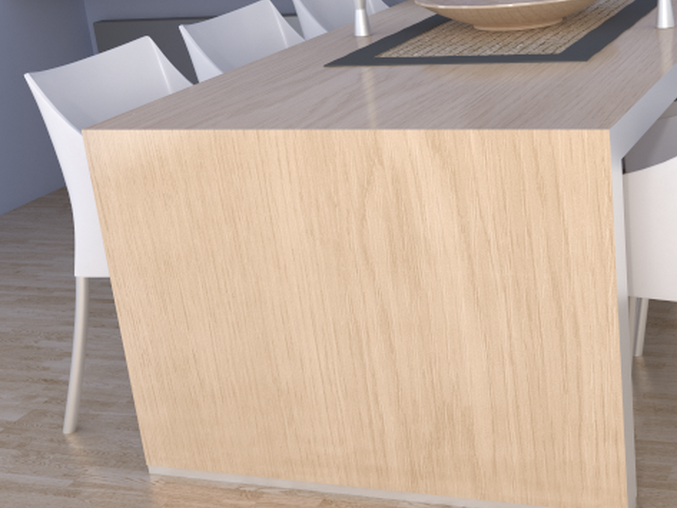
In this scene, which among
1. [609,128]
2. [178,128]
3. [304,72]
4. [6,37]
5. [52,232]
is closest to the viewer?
[609,128]

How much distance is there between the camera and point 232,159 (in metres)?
2.30

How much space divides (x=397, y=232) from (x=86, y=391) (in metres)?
1.19

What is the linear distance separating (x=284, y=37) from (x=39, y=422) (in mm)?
1231

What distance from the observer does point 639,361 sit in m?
2.85

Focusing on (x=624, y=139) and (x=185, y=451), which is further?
(x=185, y=451)

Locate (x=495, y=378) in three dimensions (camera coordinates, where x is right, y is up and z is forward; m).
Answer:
(0.28, -0.22, 2.22)

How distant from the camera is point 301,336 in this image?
2367 mm

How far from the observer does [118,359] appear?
327 centimetres

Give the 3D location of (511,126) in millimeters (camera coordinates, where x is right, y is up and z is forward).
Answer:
(284, 209, 2072)

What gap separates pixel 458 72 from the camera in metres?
2.58

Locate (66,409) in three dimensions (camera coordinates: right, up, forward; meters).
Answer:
(-0.59, -0.34, 2.87)

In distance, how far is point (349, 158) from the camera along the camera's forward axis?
2.20 m

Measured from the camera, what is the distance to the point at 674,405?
2617 millimetres

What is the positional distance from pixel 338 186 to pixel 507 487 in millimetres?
624

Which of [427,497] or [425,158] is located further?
[427,497]

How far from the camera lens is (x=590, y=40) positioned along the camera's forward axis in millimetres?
2756

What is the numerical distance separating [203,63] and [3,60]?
1.87 meters

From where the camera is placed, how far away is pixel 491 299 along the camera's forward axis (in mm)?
2171

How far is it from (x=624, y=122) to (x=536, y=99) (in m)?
0.23

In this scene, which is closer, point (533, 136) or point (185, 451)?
point (533, 136)

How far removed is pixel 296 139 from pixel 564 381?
2.05 ft

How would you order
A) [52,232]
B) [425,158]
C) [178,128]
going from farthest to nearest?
[52,232], [178,128], [425,158]
